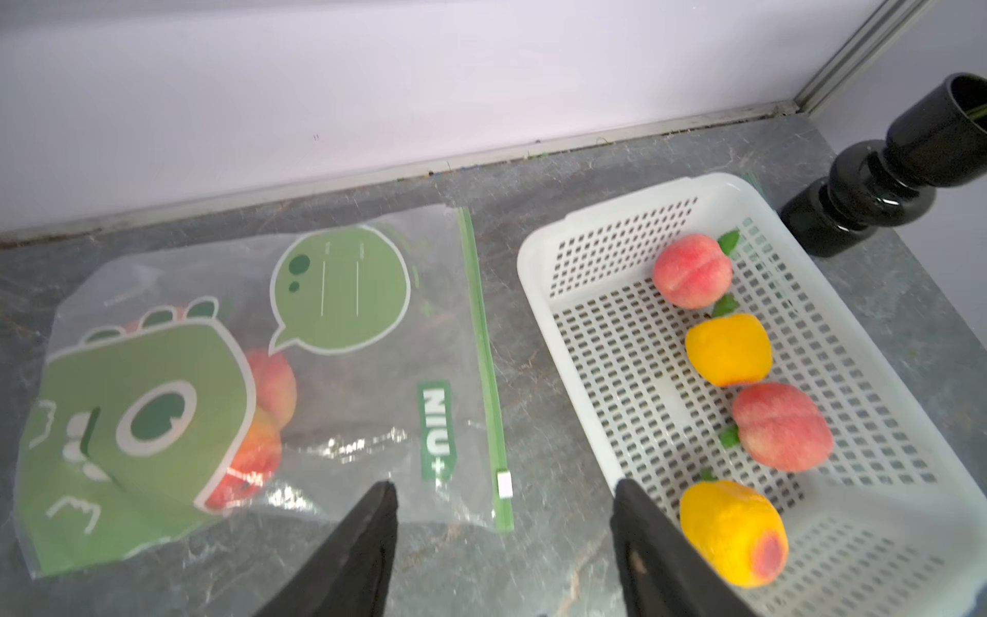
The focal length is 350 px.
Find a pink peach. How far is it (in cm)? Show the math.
Location: (694, 268)
Edge pixels: (671, 244), (714, 302)
Size in pixels = √((714 − 671)² + (302 − 244)²) = 72 px
Real size ≈ 7.0 cm
Depth = focal length × real size ÷ size in pixels = 350 × 7.0 ÷ 72 = 34.0 cm
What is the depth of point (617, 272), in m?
0.393
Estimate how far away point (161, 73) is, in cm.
31.3
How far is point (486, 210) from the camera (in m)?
0.431
